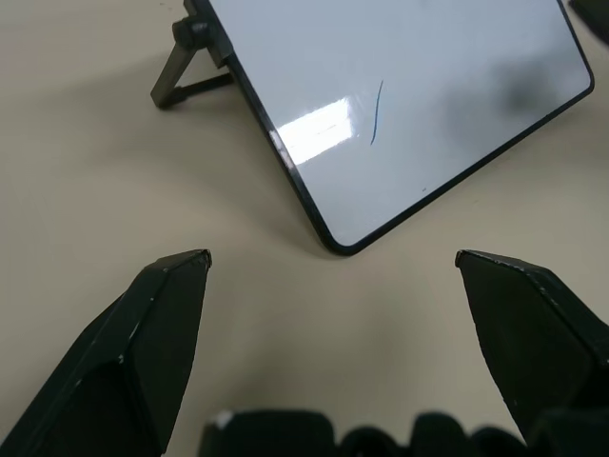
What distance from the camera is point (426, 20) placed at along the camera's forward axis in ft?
0.71

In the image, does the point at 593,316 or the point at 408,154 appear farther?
the point at 408,154

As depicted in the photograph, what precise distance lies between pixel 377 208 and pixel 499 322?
10.8 centimetres

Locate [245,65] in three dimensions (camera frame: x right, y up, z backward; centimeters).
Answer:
(-2.6, 7.3, -16.5)

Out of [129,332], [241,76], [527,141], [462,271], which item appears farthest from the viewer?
[527,141]

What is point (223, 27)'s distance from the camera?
159 millimetres

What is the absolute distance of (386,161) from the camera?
19.3cm

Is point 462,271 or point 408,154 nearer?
point 462,271

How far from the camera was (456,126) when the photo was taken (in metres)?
0.22

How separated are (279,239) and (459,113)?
0.430ft

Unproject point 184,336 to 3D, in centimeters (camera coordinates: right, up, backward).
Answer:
(-2.6, -2.3, -8.1)

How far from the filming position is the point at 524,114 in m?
0.25

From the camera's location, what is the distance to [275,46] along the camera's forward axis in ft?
0.57

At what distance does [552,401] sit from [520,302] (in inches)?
0.73

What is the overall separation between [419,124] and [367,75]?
1.54 inches

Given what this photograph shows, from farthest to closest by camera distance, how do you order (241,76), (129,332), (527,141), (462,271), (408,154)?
(527,141)
(408,154)
(241,76)
(462,271)
(129,332)

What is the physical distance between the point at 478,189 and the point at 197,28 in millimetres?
174

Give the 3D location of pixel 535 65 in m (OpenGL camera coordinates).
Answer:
(0.162, 0.116, -0.259)

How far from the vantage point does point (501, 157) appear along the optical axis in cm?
24.2

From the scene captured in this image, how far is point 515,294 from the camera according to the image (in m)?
0.08

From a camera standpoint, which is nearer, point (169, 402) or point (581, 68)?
point (169, 402)

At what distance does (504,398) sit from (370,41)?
7.09 inches

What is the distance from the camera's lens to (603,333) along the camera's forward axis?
0.203 ft
